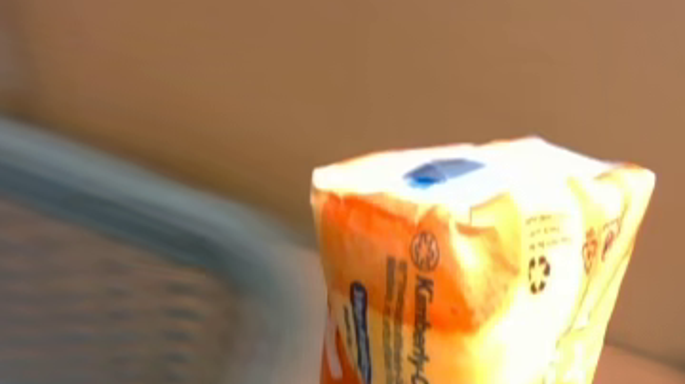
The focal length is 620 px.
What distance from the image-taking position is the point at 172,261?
0.345m

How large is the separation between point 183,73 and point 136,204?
0.900 feet

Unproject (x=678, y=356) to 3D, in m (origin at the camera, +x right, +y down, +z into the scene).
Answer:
(0.382, 0.187, 0.641)

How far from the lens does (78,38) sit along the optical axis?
1.914 ft

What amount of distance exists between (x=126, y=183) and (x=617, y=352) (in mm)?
560

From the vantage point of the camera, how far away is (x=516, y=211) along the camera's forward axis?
0.070 m

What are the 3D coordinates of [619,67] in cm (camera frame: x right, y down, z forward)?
(20.9, -9.5, 44.8)

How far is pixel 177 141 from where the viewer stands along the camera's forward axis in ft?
2.068

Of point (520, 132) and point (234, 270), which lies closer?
point (234, 270)

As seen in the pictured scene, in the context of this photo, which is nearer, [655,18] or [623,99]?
[655,18]

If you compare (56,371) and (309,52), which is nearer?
(56,371)

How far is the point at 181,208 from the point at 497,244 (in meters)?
0.271

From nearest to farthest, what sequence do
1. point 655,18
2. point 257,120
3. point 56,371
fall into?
point 655,18 → point 56,371 → point 257,120

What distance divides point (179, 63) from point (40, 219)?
24.4 centimetres

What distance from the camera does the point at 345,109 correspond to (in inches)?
21.61

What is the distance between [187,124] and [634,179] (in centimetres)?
55.9

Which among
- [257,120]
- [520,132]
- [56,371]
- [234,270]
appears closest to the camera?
[234,270]

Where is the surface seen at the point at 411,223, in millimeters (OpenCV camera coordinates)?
(8, 3, 67)

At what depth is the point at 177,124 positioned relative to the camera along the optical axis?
2.019 ft

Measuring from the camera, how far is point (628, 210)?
8.7cm

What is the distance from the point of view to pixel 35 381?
1.553ft

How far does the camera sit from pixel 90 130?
65.3cm

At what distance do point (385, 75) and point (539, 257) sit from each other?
1.491ft
